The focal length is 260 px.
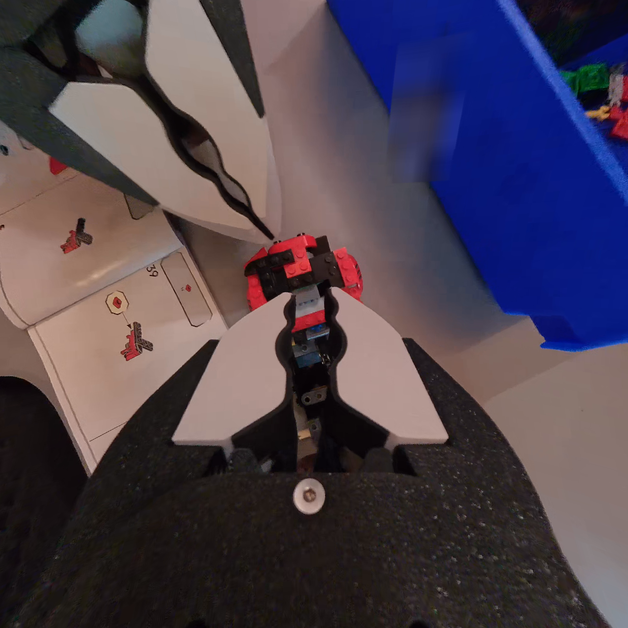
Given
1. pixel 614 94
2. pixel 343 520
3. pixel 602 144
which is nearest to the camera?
pixel 343 520

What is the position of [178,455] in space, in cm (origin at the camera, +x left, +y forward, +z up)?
(3.1, 6.0, -3.2)

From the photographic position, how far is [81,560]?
0.04 m

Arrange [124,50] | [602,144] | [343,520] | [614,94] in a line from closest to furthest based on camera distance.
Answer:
[343,520] → [602,144] → [124,50] → [614,94]

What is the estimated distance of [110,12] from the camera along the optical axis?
90 mm

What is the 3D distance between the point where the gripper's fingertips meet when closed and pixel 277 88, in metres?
0.17

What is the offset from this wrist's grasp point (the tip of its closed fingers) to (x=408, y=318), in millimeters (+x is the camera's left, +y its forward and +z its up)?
(-66, 38, -13)

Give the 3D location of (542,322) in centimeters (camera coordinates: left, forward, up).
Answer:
(-12.2, 14.0, -0.4)

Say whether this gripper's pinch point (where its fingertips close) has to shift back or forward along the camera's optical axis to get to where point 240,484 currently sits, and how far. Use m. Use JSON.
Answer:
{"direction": "back", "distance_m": 0.093}

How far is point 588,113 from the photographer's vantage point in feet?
0.57

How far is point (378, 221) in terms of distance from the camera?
186mm

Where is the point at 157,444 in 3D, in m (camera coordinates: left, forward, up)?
(0.037, 0.062, -0.031)

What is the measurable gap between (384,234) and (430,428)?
14.8 centimetres

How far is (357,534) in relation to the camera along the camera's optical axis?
0.04 m

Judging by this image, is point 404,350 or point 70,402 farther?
point 70,402

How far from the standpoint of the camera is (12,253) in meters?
0.19

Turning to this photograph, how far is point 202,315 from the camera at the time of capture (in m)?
0.18

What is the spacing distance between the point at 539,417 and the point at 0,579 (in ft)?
1.16

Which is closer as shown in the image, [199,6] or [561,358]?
[199,6]

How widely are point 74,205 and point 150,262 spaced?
71 mm

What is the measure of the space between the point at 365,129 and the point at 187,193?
5.64 inches

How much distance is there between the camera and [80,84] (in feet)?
0.29

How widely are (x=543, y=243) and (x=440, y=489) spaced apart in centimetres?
11.6

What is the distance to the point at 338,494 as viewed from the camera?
1.96 inches

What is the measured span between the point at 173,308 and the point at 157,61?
0.13 metres

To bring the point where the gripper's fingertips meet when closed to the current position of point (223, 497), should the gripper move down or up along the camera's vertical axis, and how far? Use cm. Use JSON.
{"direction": "down", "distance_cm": 4.4}

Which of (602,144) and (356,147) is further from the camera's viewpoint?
(356,147)
